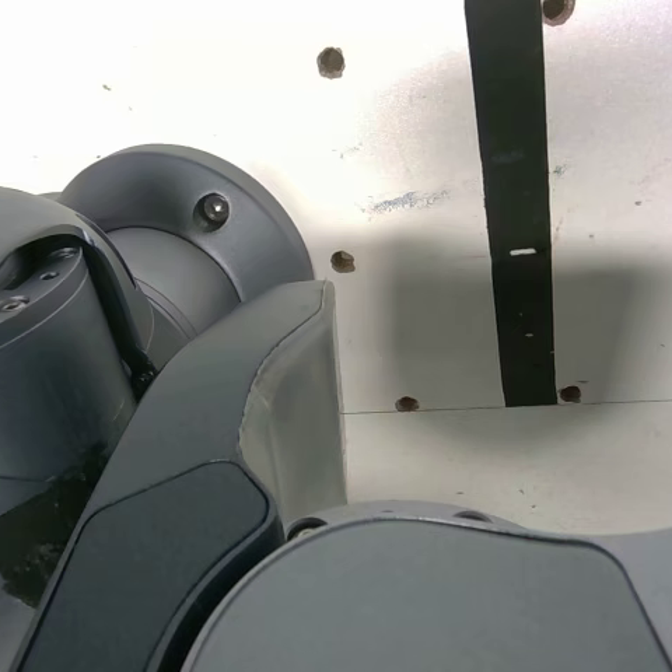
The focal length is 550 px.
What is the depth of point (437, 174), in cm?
17.7
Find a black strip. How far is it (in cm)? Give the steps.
Position in the image: (508, 212)
Endpoints: (484, 203), (548, 201)
Apparent size = sqrt((548 - 484)**2 + (203 - 201)**2) = 64 px
Real size ~ 2.0 cm
Depth = focal length * real size / apparent size = 550 * 2.0 / 64 = 17.2 cm
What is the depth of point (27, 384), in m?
0.102
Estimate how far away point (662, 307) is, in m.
0.187
